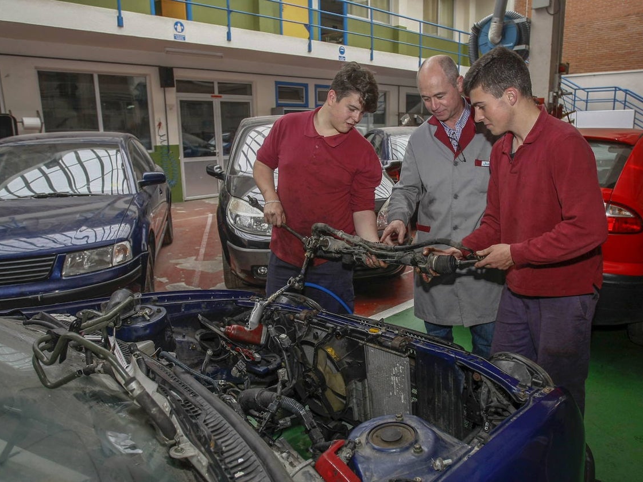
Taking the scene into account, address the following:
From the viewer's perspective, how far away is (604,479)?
2277mm

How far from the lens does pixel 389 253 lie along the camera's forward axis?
200 centimetres

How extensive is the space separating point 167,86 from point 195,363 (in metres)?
8.78

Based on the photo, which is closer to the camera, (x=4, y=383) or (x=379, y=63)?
(x=4, y=383)

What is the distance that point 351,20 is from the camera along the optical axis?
13650mm

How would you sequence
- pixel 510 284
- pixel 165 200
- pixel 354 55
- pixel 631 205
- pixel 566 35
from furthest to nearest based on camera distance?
pixel 566 35 > pixel 354 55 > pixel 165 200 > pixel 631 205 > pixel 510 284

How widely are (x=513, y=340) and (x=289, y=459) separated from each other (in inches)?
50.2

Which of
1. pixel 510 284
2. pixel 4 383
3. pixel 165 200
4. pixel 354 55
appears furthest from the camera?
pixel 354 55

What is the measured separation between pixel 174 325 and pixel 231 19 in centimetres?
985

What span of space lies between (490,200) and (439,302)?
0.63m

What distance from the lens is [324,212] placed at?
2.69m

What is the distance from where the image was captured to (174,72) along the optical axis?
32.6ft

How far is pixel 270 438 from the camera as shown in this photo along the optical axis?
153cm

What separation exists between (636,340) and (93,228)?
13.3 feet

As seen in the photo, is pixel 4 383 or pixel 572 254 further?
pixel 572 254

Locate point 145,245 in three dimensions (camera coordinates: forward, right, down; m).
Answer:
(3.89, -1.42, 0.04)

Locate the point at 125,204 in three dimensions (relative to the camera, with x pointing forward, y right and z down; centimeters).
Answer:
(400, -163, -30)

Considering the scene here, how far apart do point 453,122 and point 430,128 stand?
14 centimetres

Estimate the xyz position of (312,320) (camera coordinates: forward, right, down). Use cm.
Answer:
(204, -4, 34)

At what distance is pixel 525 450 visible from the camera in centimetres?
129

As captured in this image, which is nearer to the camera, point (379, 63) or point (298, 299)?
point (298, 299)

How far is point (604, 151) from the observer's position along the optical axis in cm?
337

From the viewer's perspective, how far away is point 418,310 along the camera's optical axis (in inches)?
106
